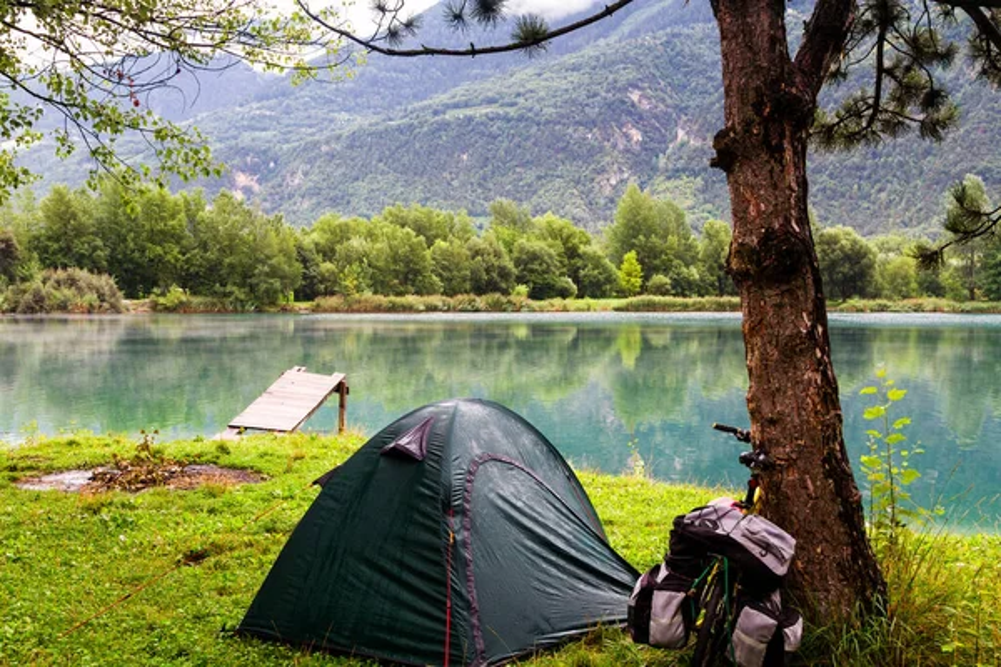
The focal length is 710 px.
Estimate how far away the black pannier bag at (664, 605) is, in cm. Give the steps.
Edge pixels: (661, 562), (661, 648)
Real size ≈ 36.3 cm
Size in pixels = 648 − 562 = 86 px
Distance from the camera = focal length × real size ÷ size in pixels = 710 × 36.3 ÷ 86 = 299.7 cm
